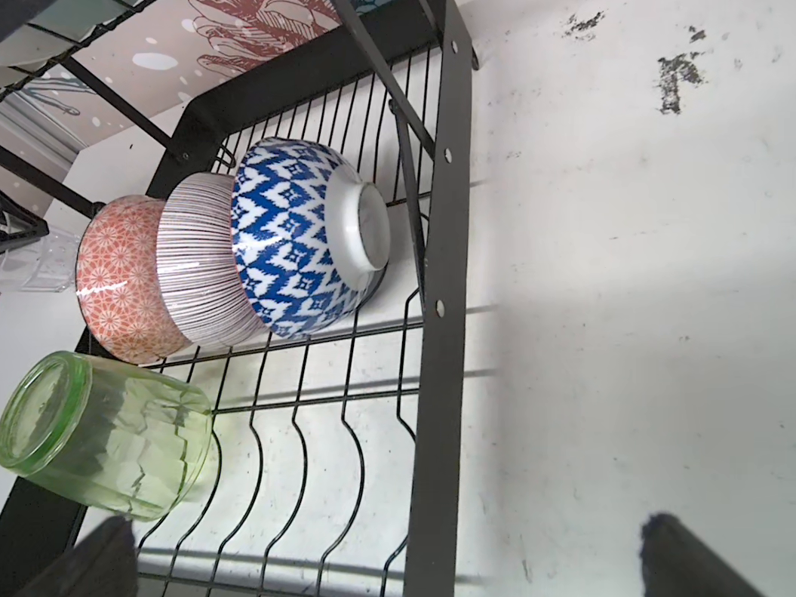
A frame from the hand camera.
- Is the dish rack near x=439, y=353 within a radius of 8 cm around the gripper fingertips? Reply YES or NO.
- NO
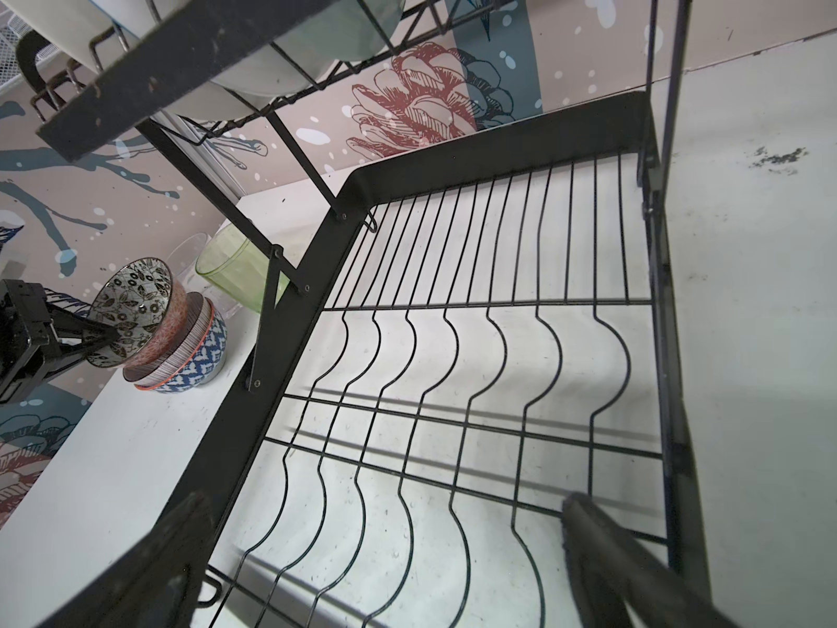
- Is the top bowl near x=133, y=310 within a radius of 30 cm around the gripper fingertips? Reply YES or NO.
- NO
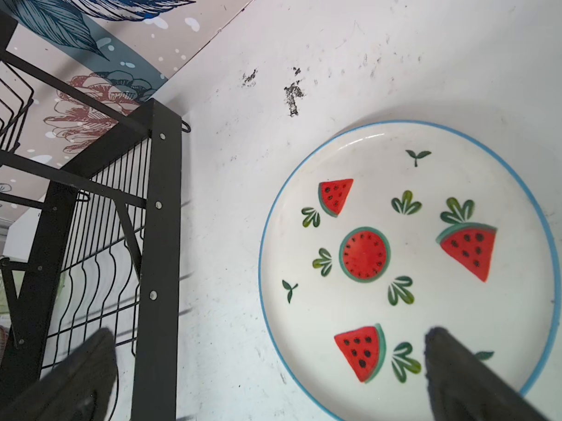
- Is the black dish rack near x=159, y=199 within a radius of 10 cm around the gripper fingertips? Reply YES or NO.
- NO
